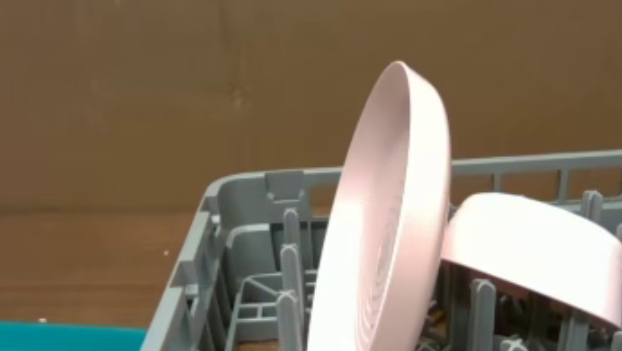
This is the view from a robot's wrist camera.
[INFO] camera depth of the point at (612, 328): 30.1 cm
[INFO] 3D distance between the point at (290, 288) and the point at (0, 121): 43.5 cm
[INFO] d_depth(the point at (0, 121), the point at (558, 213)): 32.1 cm
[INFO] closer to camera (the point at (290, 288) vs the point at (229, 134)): the point at (290, 288)
